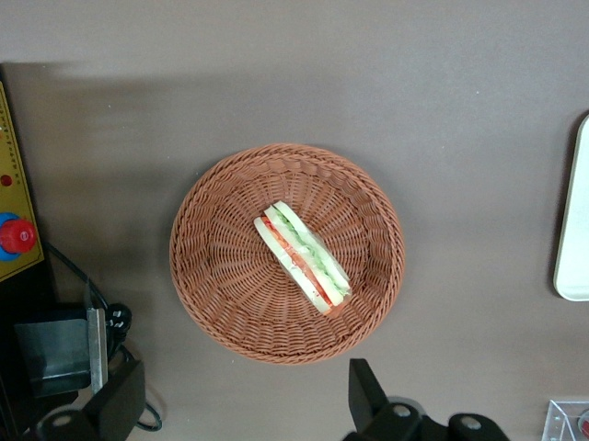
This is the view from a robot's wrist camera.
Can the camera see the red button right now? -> Yes.
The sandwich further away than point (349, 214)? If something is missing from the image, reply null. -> No.
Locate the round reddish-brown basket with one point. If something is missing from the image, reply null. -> (221, 304)
